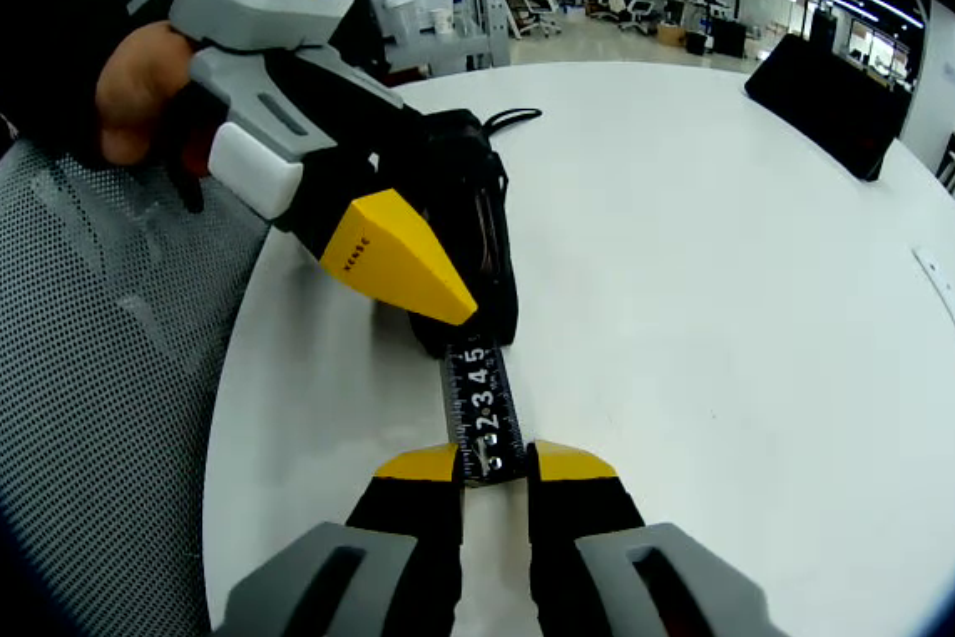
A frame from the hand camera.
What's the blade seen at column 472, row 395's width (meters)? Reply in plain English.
Just about 0.025 meters.
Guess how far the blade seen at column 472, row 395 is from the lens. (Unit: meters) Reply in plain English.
The blade seen at column 472, row 395 sits about 0.124 meters away.
